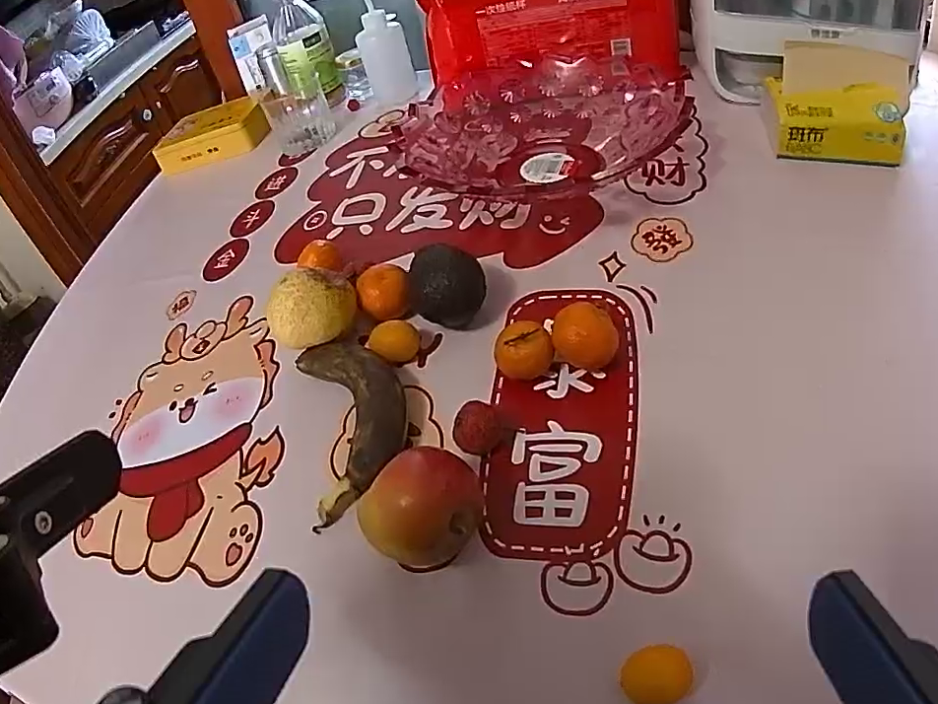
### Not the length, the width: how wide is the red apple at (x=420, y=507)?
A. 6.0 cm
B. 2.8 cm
A.

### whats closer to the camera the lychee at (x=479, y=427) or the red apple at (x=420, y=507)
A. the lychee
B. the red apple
B.

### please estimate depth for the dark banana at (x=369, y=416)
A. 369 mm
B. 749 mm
A.

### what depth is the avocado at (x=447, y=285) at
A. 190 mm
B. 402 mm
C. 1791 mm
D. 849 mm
B.

